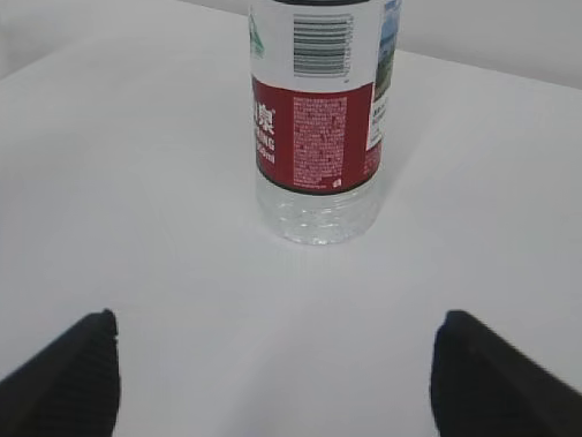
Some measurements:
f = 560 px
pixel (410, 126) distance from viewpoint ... 0.369 m.
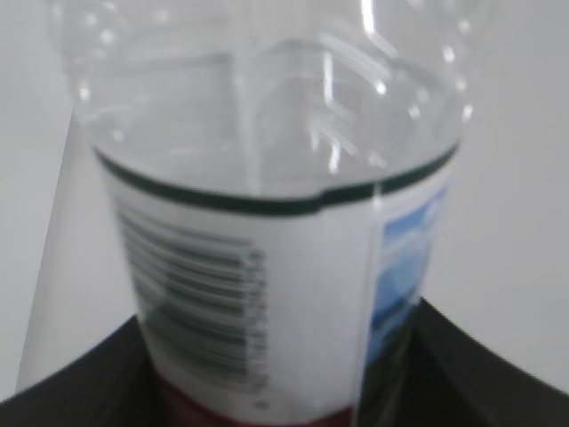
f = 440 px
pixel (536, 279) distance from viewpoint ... 0.238 m.
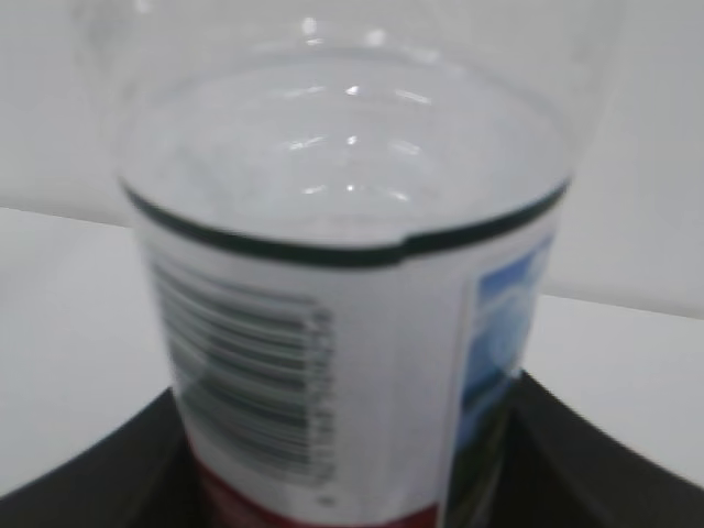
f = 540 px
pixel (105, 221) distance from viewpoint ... 0.509 m.
